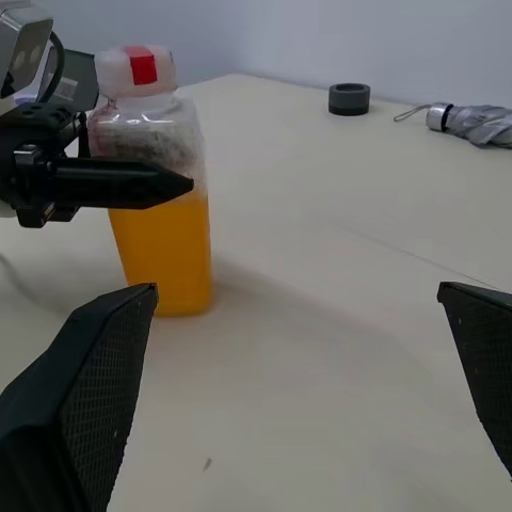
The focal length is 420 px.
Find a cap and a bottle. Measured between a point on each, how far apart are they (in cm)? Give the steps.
Cap: pixel (131, 72), depth ~ 22.1 cm
Bottle: pixel (146, 123), depth ~ 23.3 cm
Offset across the image ~ 2.4 cm
Depth offset = 23.3 - 22.1 = 1.2 cm
Straight-line distance = sqrt(offset across the image**2 + depth offset**2) = sqrt(2.4**2 + 1.2**2) = 2.7 cm
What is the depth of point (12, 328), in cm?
29.6
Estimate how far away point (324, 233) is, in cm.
37.9
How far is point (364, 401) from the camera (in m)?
0.232
